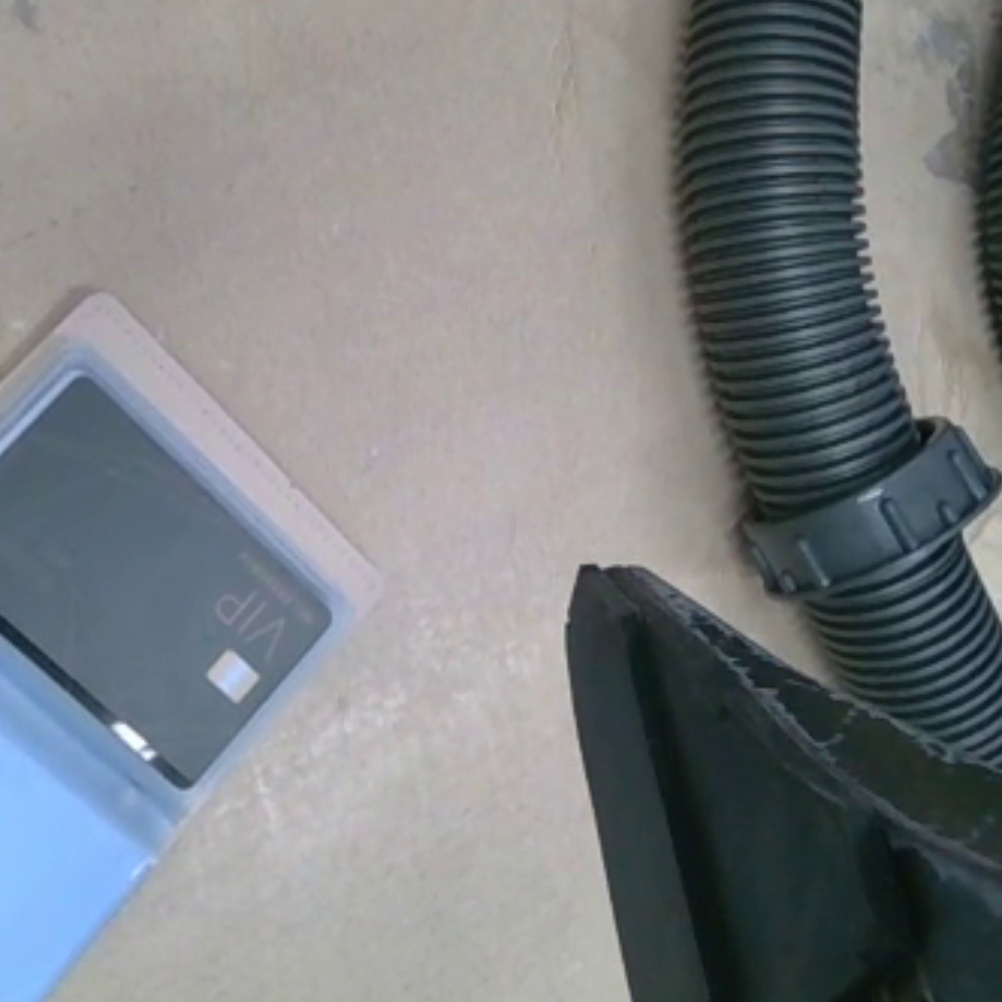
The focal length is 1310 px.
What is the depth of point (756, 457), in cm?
35.7
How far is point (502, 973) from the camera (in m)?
0.347
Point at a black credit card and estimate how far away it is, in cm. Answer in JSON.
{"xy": [146, 599], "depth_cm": 29.9}
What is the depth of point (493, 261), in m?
0.352
